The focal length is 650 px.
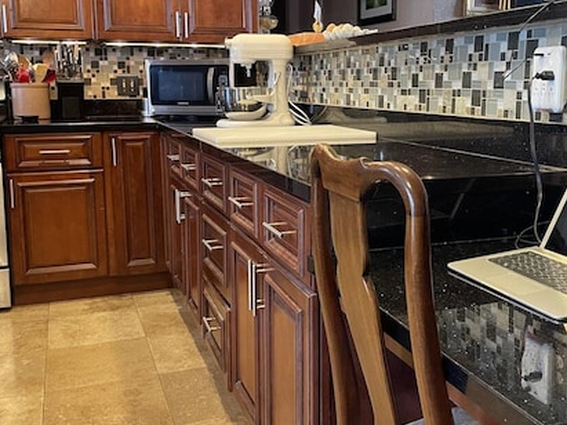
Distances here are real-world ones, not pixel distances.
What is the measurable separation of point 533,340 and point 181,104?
110 inches

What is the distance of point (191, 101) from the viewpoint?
339 centimetres

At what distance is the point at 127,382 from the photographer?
7.66ft

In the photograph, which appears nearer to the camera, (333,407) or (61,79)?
(333,407)

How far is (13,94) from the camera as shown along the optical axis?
10.5 ft

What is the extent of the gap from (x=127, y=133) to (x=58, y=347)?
1.04m

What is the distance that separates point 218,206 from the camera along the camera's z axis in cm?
205

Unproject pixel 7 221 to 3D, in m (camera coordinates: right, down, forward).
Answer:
(-1.26, 0.04, 3.02)

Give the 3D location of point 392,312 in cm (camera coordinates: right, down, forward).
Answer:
(16, 14, 93)

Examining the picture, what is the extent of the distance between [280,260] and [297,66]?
1.98 meters

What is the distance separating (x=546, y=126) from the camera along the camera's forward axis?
1430mm

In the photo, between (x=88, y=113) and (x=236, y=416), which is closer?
(x=236, y=416)

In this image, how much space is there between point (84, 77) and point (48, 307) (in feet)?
4.15

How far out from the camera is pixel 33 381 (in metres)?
2.36

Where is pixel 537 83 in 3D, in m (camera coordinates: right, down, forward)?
(0.57, -0.29, 1.42)

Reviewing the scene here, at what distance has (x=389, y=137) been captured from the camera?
2.23 m

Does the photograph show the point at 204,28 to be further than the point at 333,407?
Yes

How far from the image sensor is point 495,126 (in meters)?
1.63

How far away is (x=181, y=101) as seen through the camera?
3.38 m

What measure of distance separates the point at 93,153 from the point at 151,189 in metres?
0.33

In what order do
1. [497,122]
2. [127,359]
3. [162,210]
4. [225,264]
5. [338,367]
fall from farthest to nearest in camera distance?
[162,210] > [127,359] > [225,264] > [497,122] > [338,367]

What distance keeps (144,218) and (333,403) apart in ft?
6.98

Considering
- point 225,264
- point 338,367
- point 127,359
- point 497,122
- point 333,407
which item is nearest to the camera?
point 338,367
